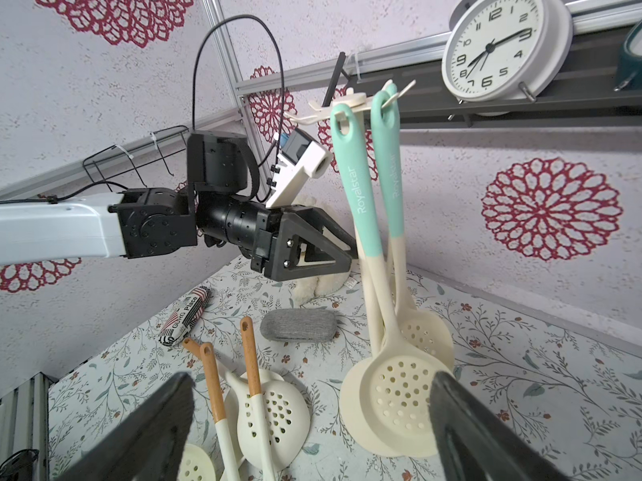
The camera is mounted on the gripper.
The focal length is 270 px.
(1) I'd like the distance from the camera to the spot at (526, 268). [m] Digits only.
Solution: 0.507
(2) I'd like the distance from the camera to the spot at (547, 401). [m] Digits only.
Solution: 0.386
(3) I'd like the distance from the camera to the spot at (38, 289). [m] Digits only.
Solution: 0.588
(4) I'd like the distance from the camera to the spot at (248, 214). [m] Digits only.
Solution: 0.303
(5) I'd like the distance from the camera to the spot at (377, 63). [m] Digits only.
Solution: 0.459
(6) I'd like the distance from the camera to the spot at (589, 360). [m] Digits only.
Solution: 0.416
